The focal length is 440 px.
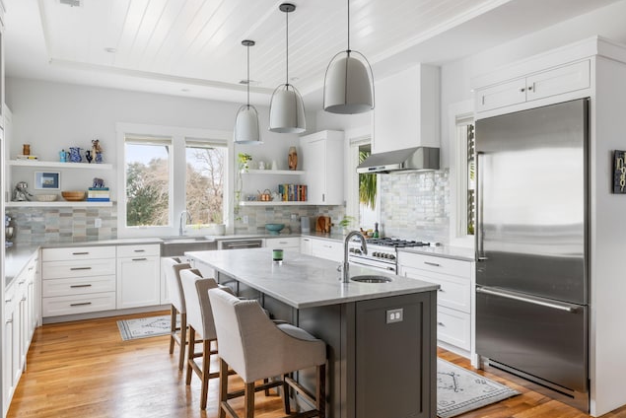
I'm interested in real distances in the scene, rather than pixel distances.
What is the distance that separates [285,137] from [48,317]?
3.88 meters

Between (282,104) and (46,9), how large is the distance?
201cm

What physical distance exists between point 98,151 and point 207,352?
3.58 m

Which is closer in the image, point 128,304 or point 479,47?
point 479,47

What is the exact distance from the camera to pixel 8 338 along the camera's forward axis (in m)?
2.70

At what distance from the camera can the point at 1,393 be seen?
2.35m

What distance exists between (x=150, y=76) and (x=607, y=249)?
15.5ft

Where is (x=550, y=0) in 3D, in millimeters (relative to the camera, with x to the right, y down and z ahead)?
(1644, -1443, 3058)

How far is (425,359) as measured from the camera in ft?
8.21

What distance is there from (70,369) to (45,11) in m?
2.83

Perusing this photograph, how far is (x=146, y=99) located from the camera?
5.74m

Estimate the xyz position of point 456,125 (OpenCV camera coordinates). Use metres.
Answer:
(1.44, -0.83, 4.40)

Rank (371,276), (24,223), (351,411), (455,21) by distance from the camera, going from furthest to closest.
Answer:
(24,223) → (455,21) → (371,276) → (351,411)

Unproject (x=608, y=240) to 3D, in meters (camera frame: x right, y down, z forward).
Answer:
(1.87, 0.20, 2.79)

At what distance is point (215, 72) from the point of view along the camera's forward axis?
5063mm

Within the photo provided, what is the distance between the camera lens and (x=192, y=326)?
10.3 ft

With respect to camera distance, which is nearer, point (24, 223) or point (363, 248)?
point (363, 248)

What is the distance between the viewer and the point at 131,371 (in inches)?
138

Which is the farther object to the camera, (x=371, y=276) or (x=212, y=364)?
(x=212, y=364)

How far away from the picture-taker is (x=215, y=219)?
6.28m

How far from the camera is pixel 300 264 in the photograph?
3310mm

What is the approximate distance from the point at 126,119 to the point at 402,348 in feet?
15.4

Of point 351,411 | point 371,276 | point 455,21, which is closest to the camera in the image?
point 351,411
